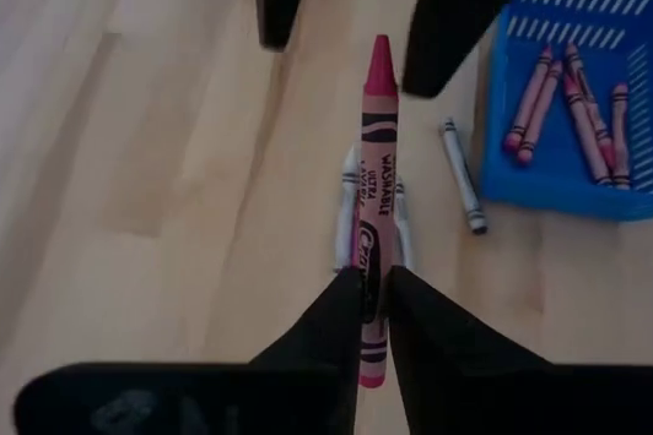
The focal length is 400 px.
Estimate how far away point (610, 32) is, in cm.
26.4
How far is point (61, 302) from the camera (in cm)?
22.9
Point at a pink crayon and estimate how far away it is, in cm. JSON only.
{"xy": [513, 140], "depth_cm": 24.9}
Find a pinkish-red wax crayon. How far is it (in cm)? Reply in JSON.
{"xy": [379, 98], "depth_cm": 8.7}
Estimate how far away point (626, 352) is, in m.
0.214
